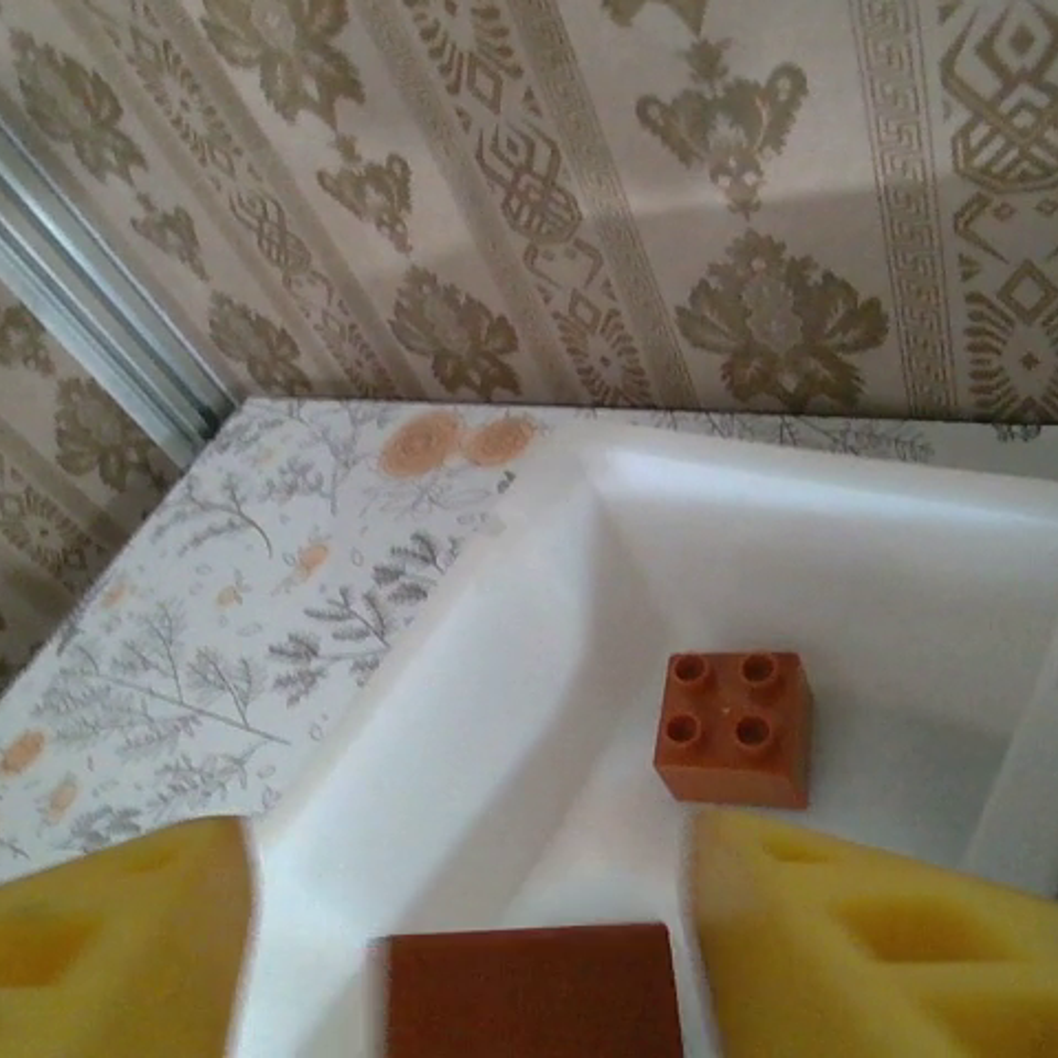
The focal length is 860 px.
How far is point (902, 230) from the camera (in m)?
0.23
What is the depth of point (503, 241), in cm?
31.3
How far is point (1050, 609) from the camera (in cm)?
14.3
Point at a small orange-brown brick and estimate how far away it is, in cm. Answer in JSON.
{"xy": [735, 710], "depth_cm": 20.0}
